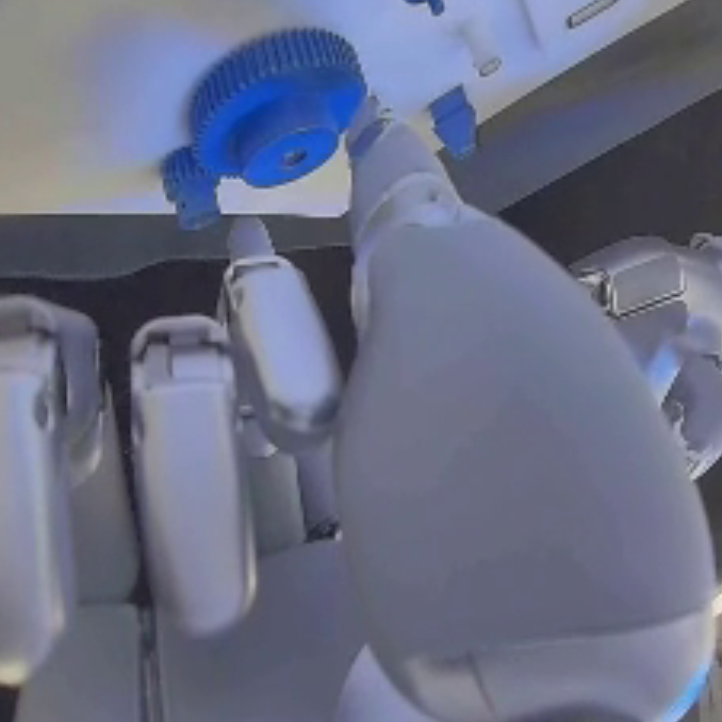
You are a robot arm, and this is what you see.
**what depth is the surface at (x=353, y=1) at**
10.8 centimetres or so.

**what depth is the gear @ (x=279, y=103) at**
12.0 centimetres or so.

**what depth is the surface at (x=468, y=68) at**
17.1 centimetres or so.

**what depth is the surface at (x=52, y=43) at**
7.5 centimetres or so.

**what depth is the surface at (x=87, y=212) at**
15.4 centimetres or so.

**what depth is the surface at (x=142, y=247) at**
21.9 centimetres or so.

